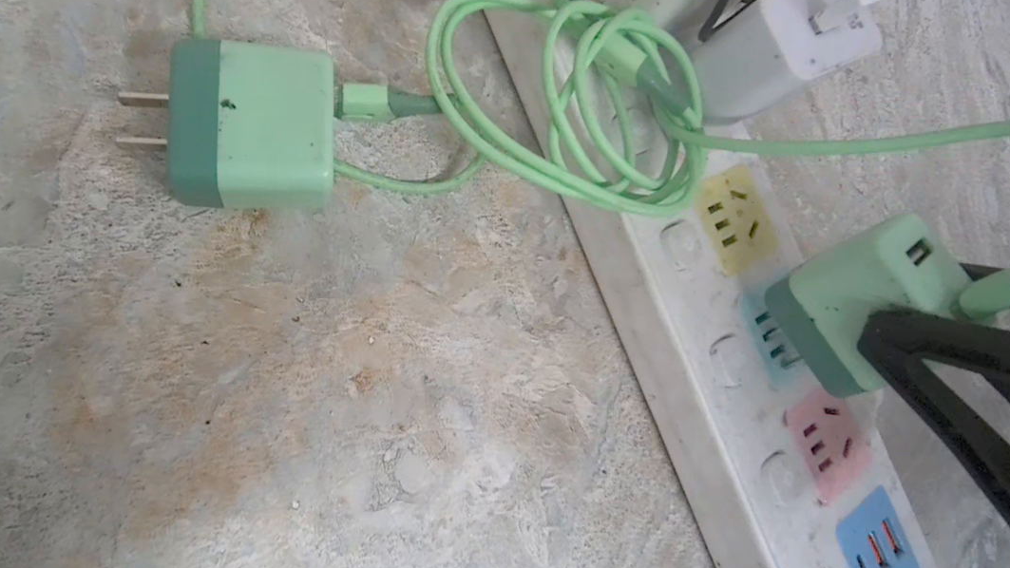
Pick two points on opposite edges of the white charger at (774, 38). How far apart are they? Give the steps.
Real span ≈ 3.2 cm
Opposite edges: (754, 0), (800, 88)
Apparent span = √((800 - 754)² + (88 - 0)²) = 99 px
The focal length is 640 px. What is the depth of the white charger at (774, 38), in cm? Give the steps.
Depth = focal length × real span / apparent span = 640 × 3.2 / 99 = 20.7 cm
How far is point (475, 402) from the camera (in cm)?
21.5
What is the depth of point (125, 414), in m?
0.17
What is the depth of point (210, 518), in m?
0.18
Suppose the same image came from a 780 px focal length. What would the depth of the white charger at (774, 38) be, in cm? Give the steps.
Depth = focal length × real span / apparent span = 780 × 3.2 / 99 = 25.2 cm
